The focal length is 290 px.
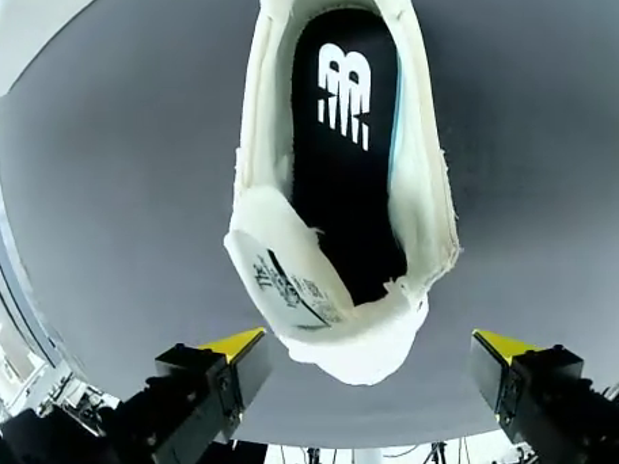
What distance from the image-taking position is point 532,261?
199 millimetres

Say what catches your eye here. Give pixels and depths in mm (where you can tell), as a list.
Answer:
- black insole (344,128): 148 mm
- shoe (424,216)
- tongue (276,277)

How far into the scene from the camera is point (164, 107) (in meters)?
0.195

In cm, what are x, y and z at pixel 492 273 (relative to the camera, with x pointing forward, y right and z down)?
(21.0, 15.7, 3.7)

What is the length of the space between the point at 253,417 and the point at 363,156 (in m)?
0.405

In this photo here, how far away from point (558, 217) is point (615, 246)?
11.5cm

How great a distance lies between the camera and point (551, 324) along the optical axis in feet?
0.736

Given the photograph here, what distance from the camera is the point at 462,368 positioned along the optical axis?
0.865ft

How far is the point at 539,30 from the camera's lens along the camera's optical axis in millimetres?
120

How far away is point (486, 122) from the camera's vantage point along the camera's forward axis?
0.532ft

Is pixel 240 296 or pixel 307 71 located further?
pixel 240 296

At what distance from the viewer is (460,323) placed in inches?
9.34

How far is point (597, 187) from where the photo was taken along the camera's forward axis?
0.157m

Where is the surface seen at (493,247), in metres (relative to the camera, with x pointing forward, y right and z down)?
(0.200, 0.150, 0.013)

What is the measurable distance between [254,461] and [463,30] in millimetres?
1595

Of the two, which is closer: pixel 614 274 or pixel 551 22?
pixel 551 22

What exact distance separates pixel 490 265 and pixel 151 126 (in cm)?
31.3
